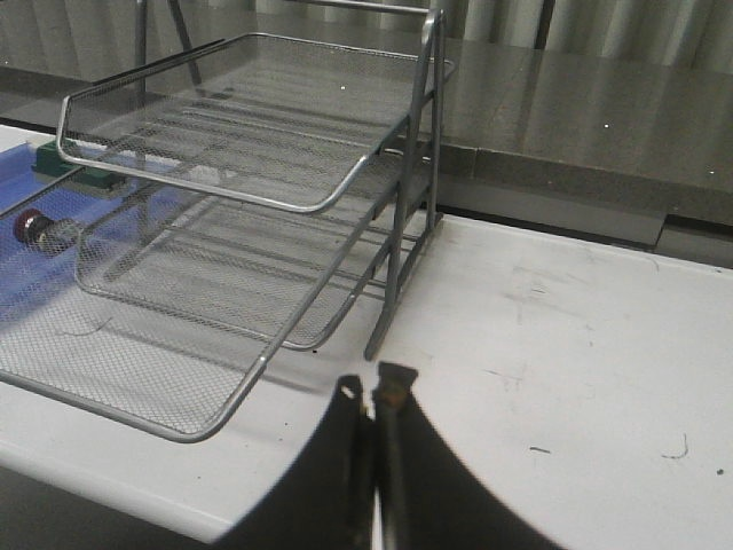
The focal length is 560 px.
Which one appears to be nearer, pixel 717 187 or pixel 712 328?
pixel 712 328

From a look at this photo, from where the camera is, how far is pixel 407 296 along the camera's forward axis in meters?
0.58

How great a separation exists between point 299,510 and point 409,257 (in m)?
0.54

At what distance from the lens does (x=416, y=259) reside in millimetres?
636

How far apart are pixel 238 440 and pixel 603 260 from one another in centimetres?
45.9

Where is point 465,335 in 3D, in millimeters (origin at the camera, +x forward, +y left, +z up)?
(532, -96, -69)

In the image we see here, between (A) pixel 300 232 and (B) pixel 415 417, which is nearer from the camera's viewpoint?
(B) pixel 415 417

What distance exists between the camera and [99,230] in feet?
1.82

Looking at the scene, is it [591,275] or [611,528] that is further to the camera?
[591,275]

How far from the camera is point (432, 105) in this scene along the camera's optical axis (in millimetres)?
547

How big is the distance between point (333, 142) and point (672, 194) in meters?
0.39

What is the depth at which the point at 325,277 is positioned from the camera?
15.51 inches

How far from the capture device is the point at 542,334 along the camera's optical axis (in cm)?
54.0

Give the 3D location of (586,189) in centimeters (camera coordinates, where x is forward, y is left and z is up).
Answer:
(65.7, -25.9, 8.4)

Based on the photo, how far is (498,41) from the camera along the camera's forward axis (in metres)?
1.23

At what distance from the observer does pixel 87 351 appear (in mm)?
485

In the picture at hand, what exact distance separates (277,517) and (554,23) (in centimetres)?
128.1

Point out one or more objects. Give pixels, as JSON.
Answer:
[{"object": "rack", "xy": [230, 205]}]
